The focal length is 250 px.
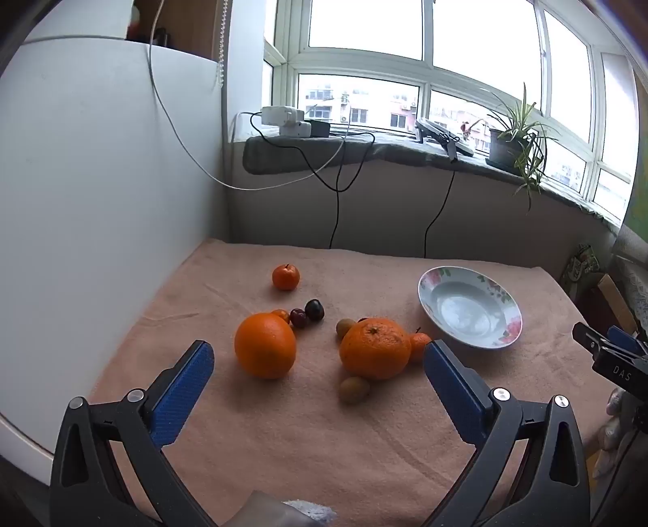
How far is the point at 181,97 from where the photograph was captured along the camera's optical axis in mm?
294

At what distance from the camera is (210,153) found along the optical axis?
0.450m

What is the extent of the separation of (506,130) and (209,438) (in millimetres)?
843

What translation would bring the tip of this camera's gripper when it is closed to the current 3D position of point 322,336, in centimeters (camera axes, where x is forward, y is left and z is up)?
(16.9, -0.4, -4.7)

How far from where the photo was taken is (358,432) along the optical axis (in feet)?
0.636

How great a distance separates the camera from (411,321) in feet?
1.057

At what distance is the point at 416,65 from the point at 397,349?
4.371ft

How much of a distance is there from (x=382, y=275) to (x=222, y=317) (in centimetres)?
25.9

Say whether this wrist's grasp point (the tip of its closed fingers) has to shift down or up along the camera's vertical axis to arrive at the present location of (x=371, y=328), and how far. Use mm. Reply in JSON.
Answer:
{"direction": "down", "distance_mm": 24}

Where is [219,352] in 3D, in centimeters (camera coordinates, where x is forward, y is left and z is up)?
(26.5, 11.7, -9.7)

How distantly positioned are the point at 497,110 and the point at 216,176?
58.20 inches

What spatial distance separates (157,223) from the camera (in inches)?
12.41

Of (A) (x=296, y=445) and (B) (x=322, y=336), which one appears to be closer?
(A) (x=296, y=445)

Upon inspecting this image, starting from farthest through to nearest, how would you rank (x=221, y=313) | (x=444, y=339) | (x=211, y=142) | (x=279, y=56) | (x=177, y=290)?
(x=279, y=56) → (x=211, y=142) → (x=177, y=290) → (x=221, y=313) → (x=444, y=339)

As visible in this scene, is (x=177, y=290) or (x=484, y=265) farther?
(x=484, y=265)

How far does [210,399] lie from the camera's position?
0.212 meters

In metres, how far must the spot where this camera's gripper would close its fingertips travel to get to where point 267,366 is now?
0.114

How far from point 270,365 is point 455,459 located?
8.09 inches

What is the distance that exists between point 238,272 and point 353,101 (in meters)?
1.149

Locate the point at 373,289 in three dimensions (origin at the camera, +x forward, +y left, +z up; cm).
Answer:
(37.7, -8.4, -3.0)

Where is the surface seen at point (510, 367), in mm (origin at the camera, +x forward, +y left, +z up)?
(239, -254, -129)

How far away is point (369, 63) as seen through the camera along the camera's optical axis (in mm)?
885

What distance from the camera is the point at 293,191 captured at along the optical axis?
551mm

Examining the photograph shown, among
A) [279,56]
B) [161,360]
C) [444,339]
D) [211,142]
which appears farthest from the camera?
[279,56]

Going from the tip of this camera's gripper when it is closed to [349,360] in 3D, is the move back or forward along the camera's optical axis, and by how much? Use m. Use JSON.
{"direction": "forward", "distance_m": 0.101}

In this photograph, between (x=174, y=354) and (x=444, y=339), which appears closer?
(x=174, y=354)

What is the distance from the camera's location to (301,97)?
1.064 m
